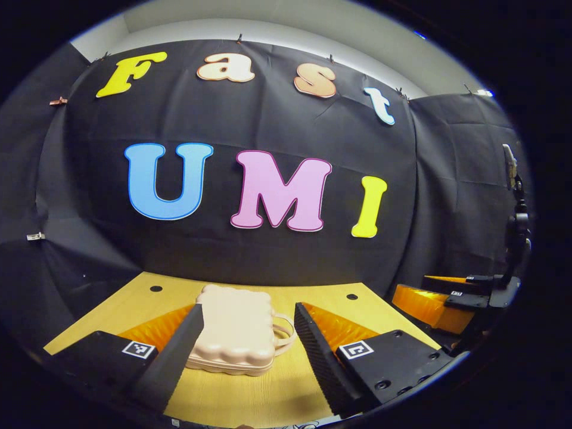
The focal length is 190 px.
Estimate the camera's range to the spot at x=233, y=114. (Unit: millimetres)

615

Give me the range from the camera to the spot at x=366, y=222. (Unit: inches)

34.4

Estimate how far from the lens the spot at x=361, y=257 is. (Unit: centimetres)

91.0

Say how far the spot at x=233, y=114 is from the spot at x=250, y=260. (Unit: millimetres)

680

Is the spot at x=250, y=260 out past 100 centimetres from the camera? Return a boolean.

false

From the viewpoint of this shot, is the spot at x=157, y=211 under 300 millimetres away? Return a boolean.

false

